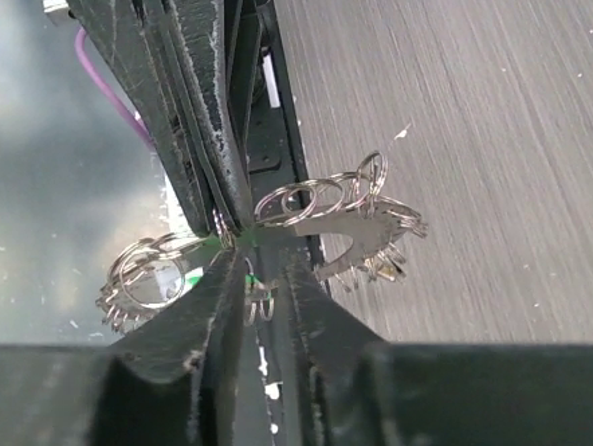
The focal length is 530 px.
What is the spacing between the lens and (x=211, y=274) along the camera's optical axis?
121 millimetres

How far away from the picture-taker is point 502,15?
559 millimetres

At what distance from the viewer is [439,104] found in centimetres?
52.9

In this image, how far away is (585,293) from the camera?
464mm

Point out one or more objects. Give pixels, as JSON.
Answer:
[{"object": "keyring", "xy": [322, 231]}]

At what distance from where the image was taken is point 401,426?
33 millimetres

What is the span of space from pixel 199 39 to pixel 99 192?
429 mm

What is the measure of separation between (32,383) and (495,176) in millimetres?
514

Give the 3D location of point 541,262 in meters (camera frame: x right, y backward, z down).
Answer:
(0.215, -0.475, 0.035)

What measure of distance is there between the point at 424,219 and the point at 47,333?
36.5 cm

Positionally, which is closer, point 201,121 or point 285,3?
point 201,121

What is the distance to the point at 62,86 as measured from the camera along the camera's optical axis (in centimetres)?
56.0

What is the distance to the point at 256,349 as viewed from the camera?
18.33 inches

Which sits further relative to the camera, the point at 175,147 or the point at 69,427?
the point at 175,147

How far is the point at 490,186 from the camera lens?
1.638 feet

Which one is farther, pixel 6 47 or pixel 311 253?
pixel 6 47

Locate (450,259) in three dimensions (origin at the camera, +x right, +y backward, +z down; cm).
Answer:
(13.7, -48.0, 3.3)

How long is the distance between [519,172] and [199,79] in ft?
1.436
